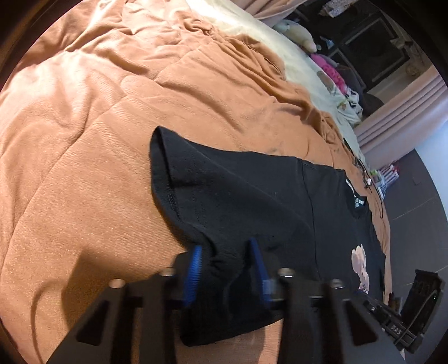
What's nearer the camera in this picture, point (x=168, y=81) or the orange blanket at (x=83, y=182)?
The nearer one is the orange blanket at (x=83, y=182).
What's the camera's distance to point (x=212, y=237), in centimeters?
Approximately 11.6 cm.
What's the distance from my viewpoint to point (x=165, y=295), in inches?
Roughly 2.4 in.
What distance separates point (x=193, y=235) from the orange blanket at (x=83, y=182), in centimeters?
8.6 cm or so.
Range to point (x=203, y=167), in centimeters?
I'd estimate 12.9 cm.
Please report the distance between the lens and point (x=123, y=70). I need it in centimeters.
Roughly 14.5 cm from the viewpoint.
